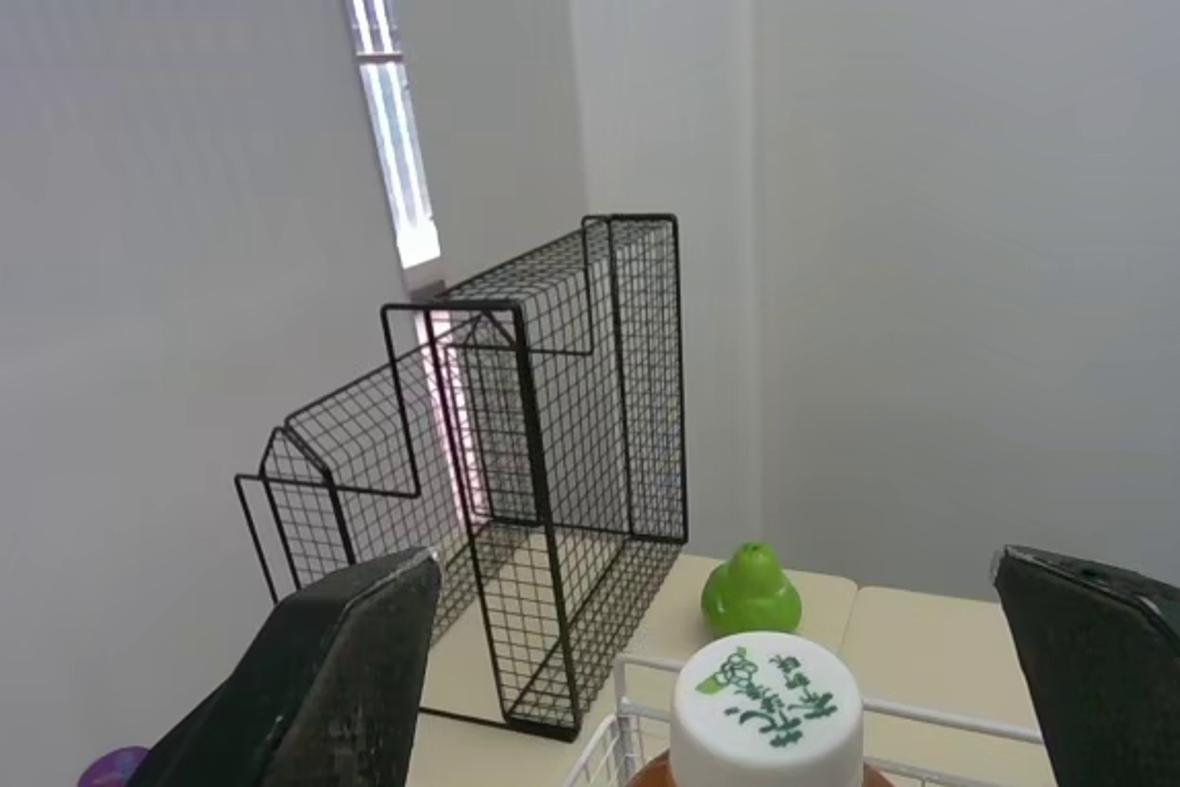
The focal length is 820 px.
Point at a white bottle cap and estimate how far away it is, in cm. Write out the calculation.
Position in the image: (767, 703)
Edges: (671, 739), (862, 739)
Size in pixels = 862 - 671 = 191 px
Real size ≈ 2.7 cm
Distance = focal length · real size / size in pixels = 820 · 2.7 / 191 = 11.6 cm
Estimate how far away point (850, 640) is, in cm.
59.2
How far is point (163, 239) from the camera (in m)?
0.647
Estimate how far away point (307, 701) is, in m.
0.063
